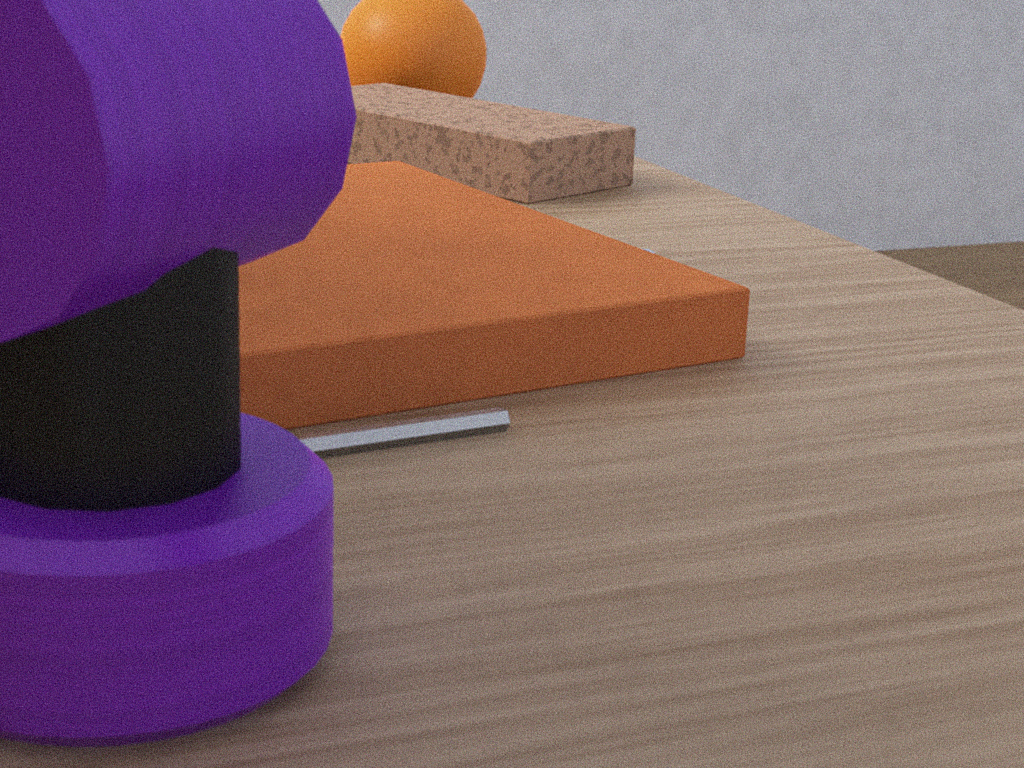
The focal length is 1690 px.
In terms of distance to the camera, between the spot at pixel (739, 147) and the box at (491, 143) the larger belongs to the spot at pixel (739, 147).
The distance separating the box at (491, 143) and the spot at pixel (223, 94) is roughly 17.1 inches.
The spot at pixel (62, 456) lies at roughly 10.3 inches from the camera.
Between the spot at pixel (223, 94) and the spot at pixel (340, 625), the one lying at greater depth is the spot at pixel (340, 625).
The spot at pixel (69, 289) sits 9.4 inches from the camera.
